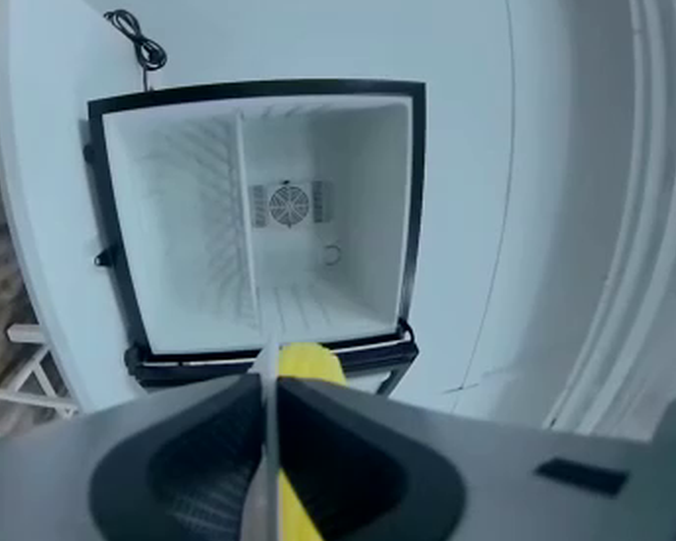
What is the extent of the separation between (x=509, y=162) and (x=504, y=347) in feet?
3.497

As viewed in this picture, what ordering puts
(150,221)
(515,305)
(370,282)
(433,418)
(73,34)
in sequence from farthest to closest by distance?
1. (515,305)
2. (370,282)
3. (150,221)
4. (73,34)
5. (433,418)

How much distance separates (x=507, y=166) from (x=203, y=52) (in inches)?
51.19

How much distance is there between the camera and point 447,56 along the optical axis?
945 millimetres

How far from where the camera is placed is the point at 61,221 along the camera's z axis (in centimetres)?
23.9

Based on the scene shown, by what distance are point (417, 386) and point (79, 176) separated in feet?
5.608

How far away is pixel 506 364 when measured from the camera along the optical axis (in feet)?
5.926

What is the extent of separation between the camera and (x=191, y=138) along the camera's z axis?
0.461 m

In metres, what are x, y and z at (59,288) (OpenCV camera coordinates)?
(-0.297, 0.029, 0.236)

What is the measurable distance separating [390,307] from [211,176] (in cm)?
40.3

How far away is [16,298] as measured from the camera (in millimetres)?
693

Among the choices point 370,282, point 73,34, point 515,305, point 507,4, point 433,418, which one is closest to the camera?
point 433,418

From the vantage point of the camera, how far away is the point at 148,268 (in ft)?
1.272

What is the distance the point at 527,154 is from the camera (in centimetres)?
123.8

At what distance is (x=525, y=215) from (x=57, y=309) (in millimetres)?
1695

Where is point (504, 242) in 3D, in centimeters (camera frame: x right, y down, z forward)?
(80.2, -11.6, 138.4)

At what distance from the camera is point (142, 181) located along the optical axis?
1.202 ft

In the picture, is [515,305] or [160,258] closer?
[160,258]

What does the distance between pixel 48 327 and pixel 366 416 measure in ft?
1.167

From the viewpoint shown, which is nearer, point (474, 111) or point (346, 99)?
point (346, 99)

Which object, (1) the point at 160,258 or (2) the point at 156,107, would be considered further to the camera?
(1) the point at 160,258

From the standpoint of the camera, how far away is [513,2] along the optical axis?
93.2cm

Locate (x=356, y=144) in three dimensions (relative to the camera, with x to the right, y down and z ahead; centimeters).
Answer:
(4.1, -23.4, 52.8)
